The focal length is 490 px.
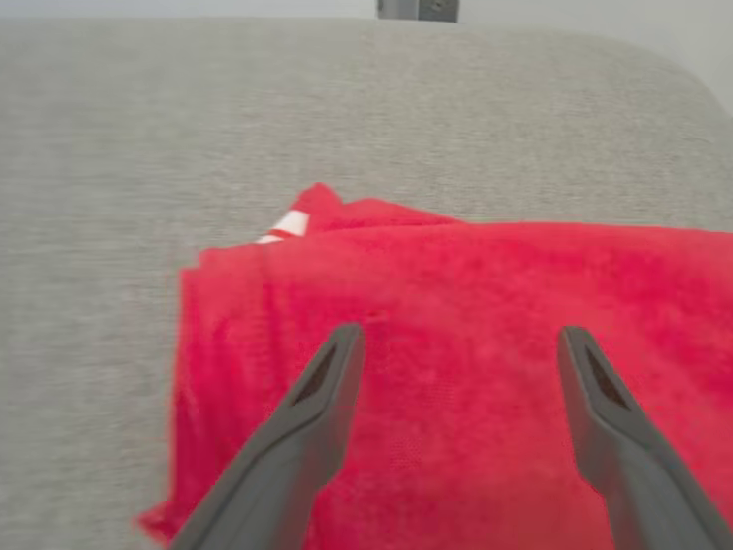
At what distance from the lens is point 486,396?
0.160 metres

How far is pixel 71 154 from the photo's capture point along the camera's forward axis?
233 mm

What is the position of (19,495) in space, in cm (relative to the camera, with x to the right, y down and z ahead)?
(-10.2, 6.5, 16.3)

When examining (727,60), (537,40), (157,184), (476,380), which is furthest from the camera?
(727,60)

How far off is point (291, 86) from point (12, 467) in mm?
200

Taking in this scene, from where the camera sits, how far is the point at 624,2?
533 mm

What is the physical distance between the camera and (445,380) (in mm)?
163

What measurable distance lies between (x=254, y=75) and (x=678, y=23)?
568mm

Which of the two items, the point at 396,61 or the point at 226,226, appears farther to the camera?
the point at 396,61

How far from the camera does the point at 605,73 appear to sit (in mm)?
292

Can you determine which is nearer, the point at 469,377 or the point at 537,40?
the point at 469,377

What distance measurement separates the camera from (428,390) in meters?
0.162

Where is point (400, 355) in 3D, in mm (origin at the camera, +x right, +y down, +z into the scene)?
(12, 27, 167)

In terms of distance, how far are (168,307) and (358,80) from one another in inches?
6.30

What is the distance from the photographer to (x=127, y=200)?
220mm

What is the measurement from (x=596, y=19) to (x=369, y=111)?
1.524 ft

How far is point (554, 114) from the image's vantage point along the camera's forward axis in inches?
10.58

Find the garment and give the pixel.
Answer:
(672, 314)
